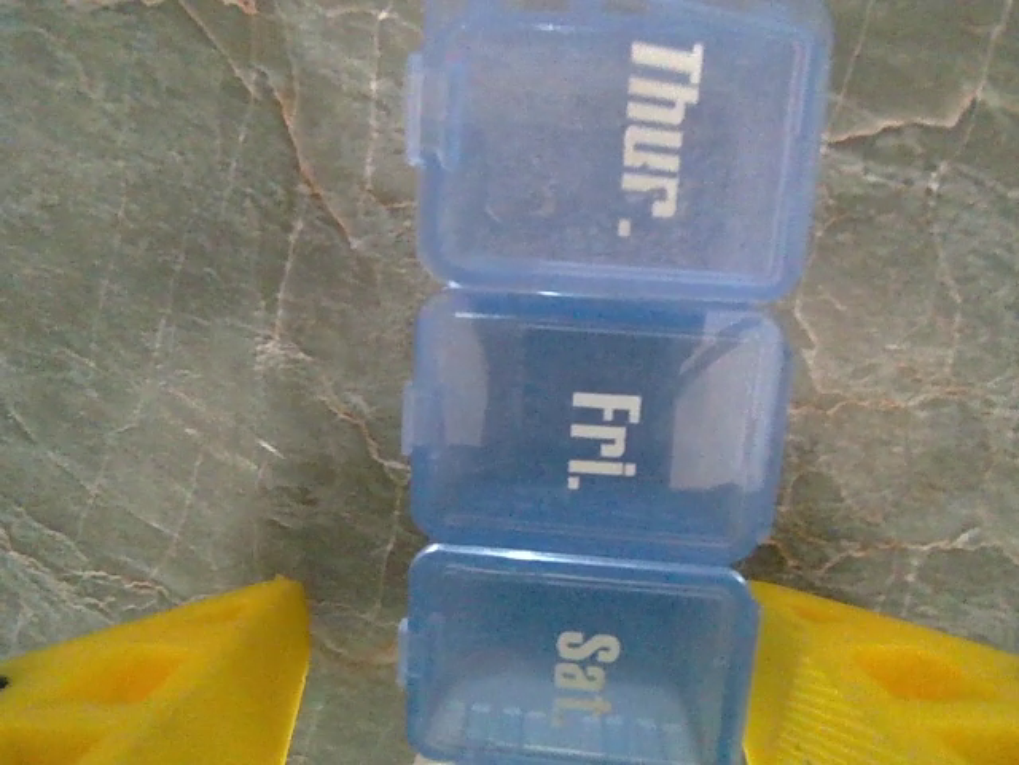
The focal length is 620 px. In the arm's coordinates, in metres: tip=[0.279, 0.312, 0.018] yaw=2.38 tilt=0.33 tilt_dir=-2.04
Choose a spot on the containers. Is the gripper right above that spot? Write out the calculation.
Containers: pixel (597, 415)
Where the gripper would land: (518, 611)
Gap right in the picture ≈ 0.011 m
Gap up in the picture ≈ 0.035 m
Picture right, in the arm's axes = (cos(yaw), sin(yaw)) = (cos(2.38), sin(2.38)) = (-0.724, 0.690)
Picture up, in the arm's axes = (-sin(yaw), cos(yaw)) = (-0.690, -0.724)
Move = gap right · picture right + gap up · picture up = 0.011 · (-0.724, 0.690) + 0.035 · (-0.690, -0.724) = (-0.032, -0.018) m
Target = tip + move = (0.279, 0.312) + (-0.032, -0.018) = (0.247, 0.294) m
Distance to move = √((-0.032)² + (-0.018)²) = 0.037 m
Lined up (within 0.02 m)? 0.037 ≥ 0.02, so no
